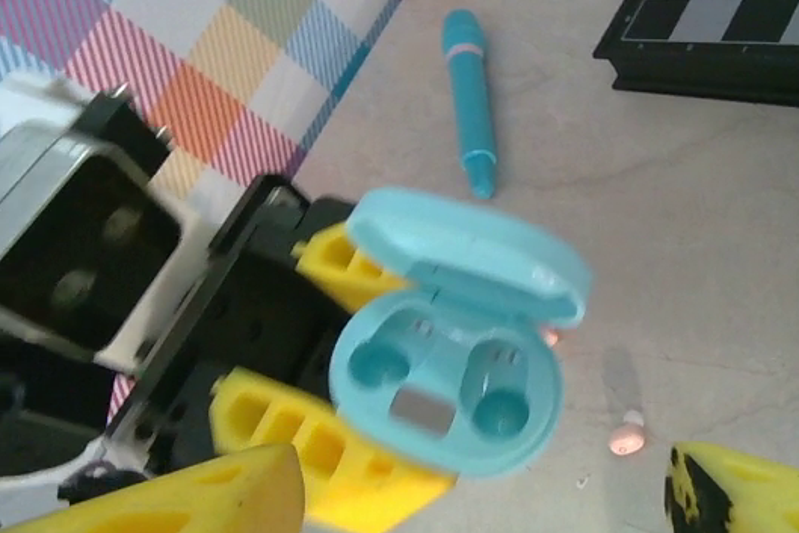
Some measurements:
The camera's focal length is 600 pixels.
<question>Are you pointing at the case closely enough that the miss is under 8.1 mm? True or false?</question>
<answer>False.</answer>
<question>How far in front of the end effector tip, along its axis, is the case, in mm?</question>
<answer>Approximately 46 mm.</answer>
